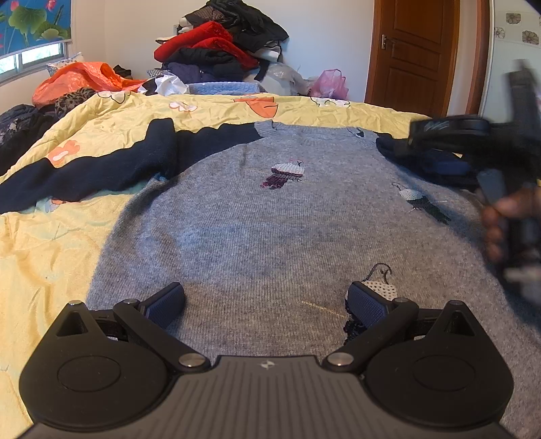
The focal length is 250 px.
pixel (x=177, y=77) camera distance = 26 in
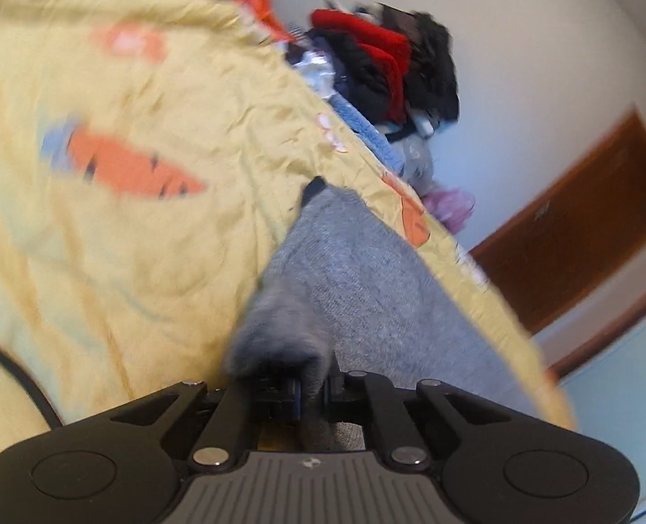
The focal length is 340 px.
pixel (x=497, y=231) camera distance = 81 in
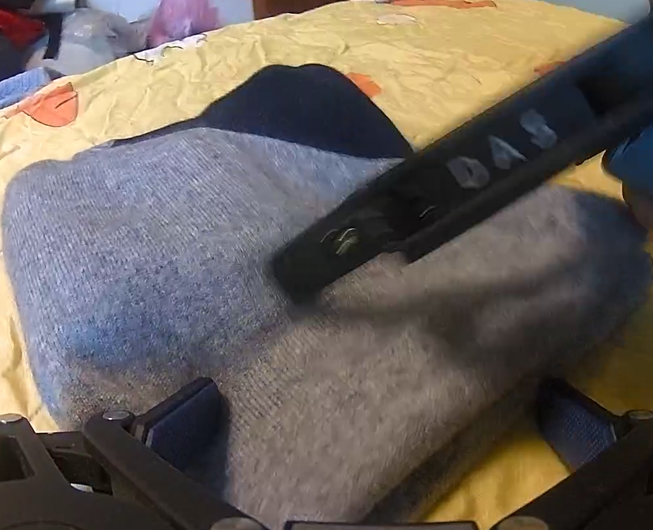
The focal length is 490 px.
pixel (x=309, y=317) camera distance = 6 in
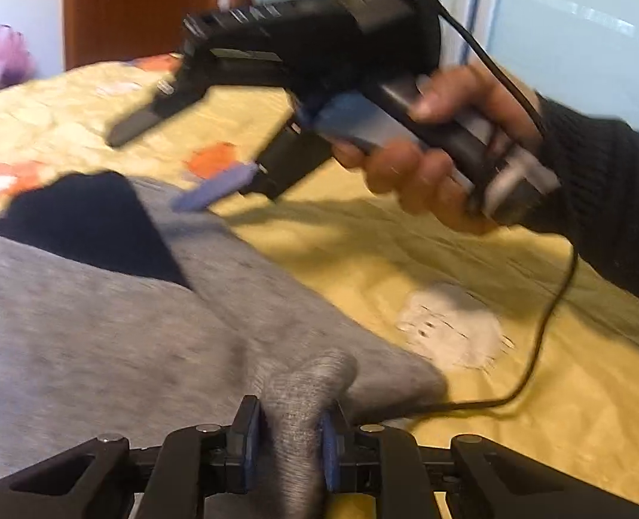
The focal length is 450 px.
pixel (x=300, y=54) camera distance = 7 in
